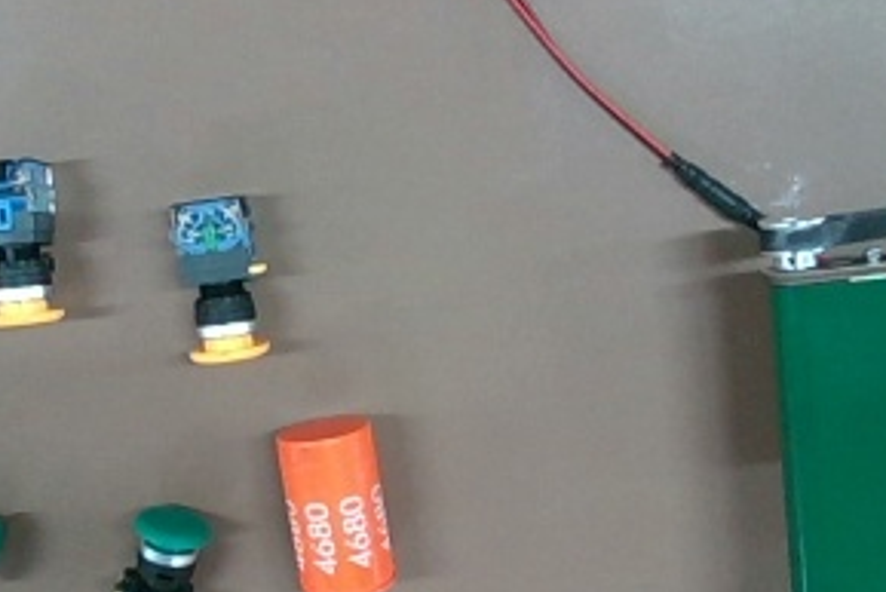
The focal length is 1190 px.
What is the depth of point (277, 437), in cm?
59.9
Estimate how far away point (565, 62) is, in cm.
56.9
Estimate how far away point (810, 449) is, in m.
0.518
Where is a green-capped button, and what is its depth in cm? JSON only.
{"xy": [160, 590], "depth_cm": 58.3}
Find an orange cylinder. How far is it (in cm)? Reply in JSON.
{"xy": [347, 504], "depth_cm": 55.7}
